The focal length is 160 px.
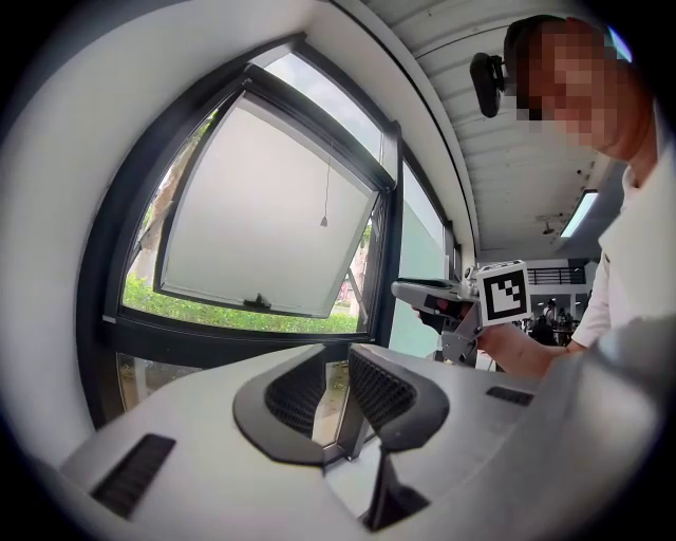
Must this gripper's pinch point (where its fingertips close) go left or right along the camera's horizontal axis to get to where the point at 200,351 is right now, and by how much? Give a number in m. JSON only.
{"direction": "left", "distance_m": 0.297}

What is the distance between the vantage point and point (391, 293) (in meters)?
0.68

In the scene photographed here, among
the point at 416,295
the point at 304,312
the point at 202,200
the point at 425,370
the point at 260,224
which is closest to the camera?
the point at 425,370

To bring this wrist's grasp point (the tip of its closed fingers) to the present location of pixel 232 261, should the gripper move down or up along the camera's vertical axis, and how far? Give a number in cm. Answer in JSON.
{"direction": "up", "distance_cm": 8.2}

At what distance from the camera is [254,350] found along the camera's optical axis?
13.22 inches

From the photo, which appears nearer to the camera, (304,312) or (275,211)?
(275,211)

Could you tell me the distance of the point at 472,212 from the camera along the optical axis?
1780mm

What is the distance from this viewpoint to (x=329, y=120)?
48.0 cm

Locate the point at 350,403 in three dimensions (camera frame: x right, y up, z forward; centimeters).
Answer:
(7.2, -66.2, 64.5)

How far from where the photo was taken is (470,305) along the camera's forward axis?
0.17 meters

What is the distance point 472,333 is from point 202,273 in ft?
2.48

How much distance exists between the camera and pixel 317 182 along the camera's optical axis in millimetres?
663

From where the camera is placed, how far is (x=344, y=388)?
0.69 metres

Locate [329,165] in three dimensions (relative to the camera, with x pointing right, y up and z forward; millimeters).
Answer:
(-31, 487, 669)

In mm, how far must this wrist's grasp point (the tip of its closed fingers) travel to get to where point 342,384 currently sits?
782

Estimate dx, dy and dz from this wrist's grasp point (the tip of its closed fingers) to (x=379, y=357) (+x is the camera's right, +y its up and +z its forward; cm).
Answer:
(1.6, 0.4, -3.0)

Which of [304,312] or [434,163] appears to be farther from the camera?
[434,163]

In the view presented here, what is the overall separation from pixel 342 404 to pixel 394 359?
34.57 inches

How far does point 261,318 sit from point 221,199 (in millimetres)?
513

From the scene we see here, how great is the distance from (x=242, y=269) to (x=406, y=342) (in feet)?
3.80

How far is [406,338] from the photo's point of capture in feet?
3.50

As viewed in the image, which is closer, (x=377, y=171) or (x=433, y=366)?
(x=433, y=366)

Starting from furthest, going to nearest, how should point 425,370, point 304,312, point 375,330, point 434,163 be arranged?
point 434,163 > point 304,312 > point 375,330 > point 425,370

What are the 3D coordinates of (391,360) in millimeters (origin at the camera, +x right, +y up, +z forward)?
(29, -48, 74)

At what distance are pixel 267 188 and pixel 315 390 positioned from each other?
2.169 feet

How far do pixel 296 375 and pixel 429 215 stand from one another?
2.01 meters

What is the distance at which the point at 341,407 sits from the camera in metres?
0.67
